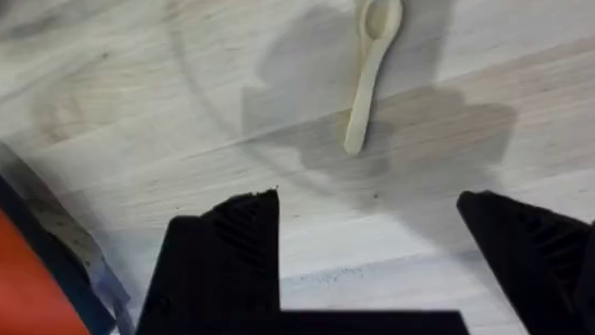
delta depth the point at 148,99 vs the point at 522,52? 1.8 inches.
